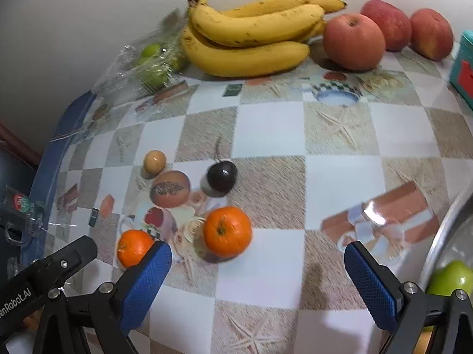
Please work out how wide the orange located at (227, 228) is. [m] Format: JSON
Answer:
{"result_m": 0.035}
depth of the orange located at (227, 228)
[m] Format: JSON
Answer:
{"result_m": 0.140}
